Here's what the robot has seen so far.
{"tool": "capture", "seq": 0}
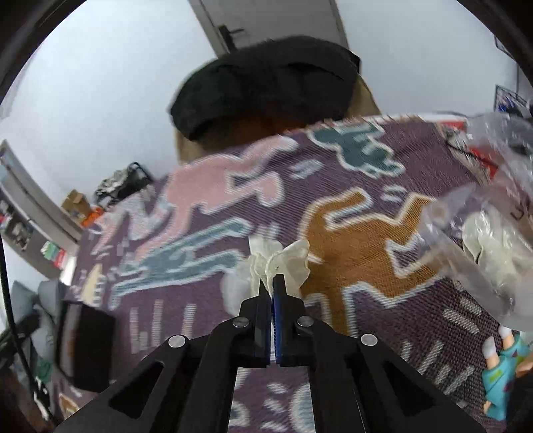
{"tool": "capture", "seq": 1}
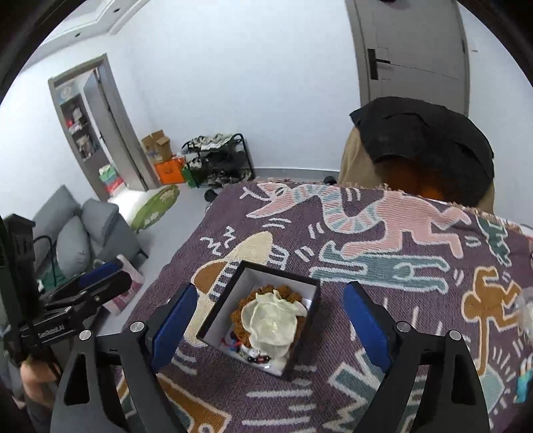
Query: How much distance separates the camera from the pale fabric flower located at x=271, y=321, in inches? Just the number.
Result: 7.8
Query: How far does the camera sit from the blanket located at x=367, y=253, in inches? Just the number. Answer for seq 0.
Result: 6.2
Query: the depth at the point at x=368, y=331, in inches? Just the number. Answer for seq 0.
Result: 4.8
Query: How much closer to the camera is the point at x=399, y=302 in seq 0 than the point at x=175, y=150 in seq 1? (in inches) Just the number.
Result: 79.6
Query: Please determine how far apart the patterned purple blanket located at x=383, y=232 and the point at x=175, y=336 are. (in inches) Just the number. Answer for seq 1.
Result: 13.2
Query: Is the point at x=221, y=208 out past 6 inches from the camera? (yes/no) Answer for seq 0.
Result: yes
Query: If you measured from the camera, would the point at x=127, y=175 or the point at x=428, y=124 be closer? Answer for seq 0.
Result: point at x=428, y=124
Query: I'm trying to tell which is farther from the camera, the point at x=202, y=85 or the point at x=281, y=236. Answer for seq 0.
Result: point at x=202, y=85
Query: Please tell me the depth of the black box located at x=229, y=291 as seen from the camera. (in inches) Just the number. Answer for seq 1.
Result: 9.5
